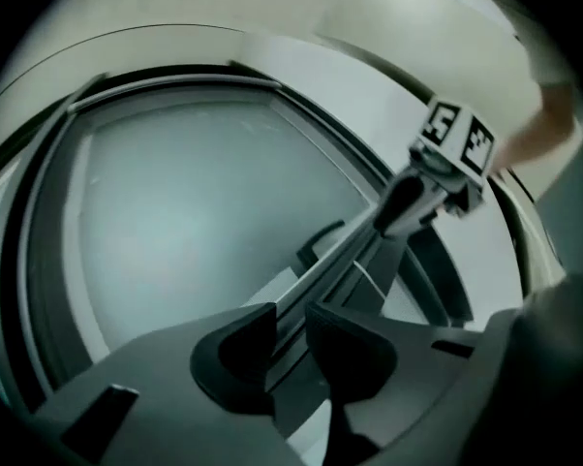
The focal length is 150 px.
(1) Now determine: the spot at 199,232 or the spot at 362,238, which is farther from the camera?
Solution: the spot at 362,238
(2) Where along the depth axis is the spot at 261,182, counting from the camera?
Solution: 12.4 inches
(3) Tell me the distance from the viewpoint to the spot at 372,118.
Solution: 16.0 inches
(4) Checking: how far is the spot at 351,293 from my camera right now?
Solution: 7.2 inches
